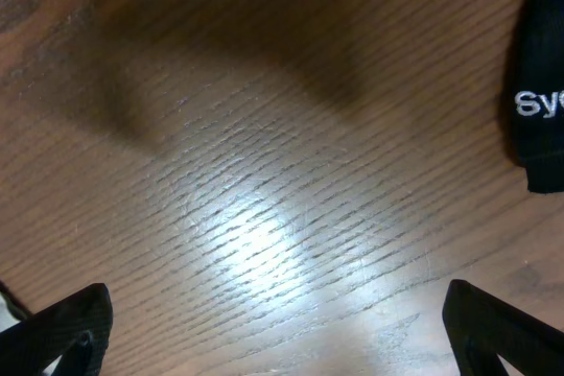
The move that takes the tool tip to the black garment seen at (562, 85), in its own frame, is 104mm right, 54mm up and 55mm forward.
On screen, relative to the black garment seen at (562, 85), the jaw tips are lower.
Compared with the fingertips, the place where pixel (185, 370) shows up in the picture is lower.
